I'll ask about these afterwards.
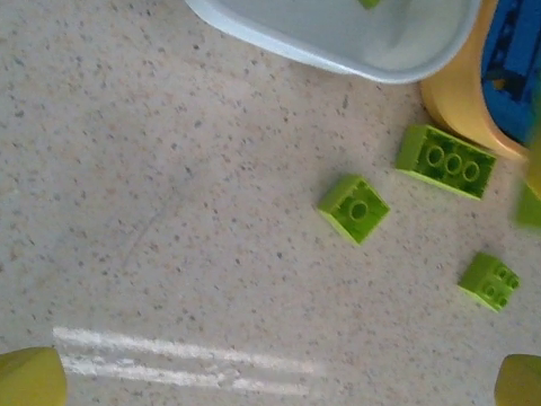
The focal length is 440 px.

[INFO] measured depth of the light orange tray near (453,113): 0.263 m.
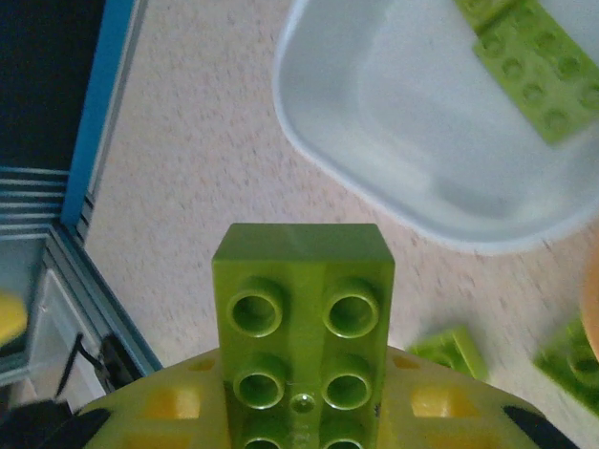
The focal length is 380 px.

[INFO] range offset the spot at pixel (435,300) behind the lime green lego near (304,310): 0.154 m.
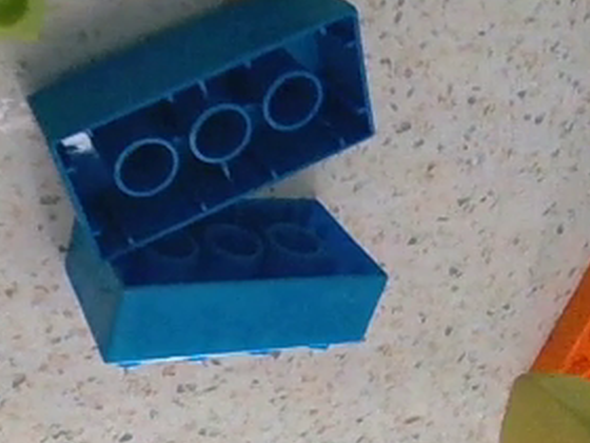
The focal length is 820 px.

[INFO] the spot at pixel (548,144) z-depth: 0.244 m.
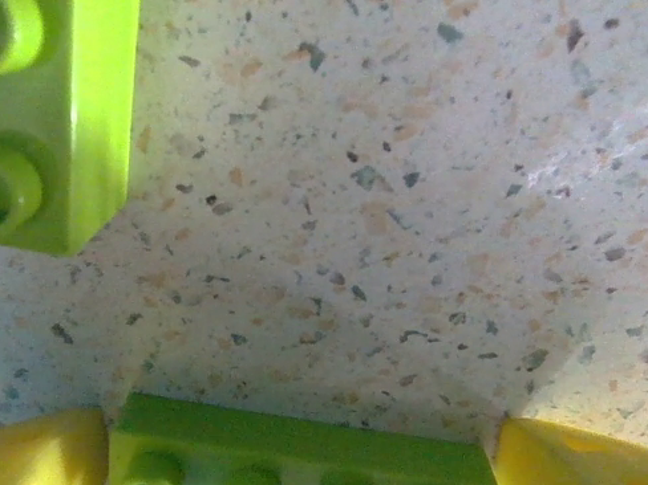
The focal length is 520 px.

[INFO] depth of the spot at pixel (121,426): 0.079 m.
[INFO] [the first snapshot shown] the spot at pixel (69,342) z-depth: 0.250 m.
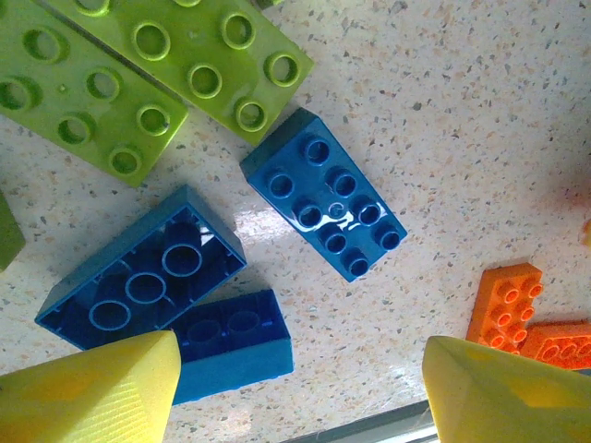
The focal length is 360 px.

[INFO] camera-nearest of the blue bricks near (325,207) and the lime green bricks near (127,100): The lime green bricks.
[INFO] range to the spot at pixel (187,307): 0.127 m.
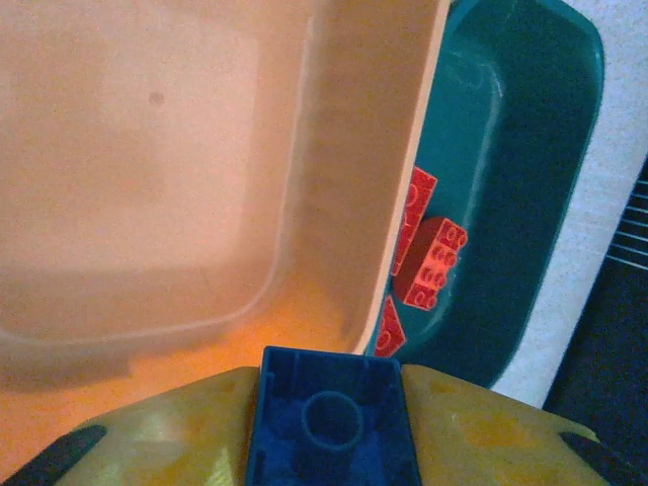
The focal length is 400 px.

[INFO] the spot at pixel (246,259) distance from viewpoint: 0.200 m.
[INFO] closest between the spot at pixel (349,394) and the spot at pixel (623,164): The spot at pixel (349,394).
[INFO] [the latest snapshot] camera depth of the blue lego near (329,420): 0.080 m.
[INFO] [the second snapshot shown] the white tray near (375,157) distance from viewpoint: 0.238 m.
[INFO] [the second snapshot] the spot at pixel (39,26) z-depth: 0.424 m.
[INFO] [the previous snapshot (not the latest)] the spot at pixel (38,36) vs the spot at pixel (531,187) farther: The spot at pixel (531,187).
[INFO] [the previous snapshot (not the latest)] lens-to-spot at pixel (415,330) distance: 0.202 m.
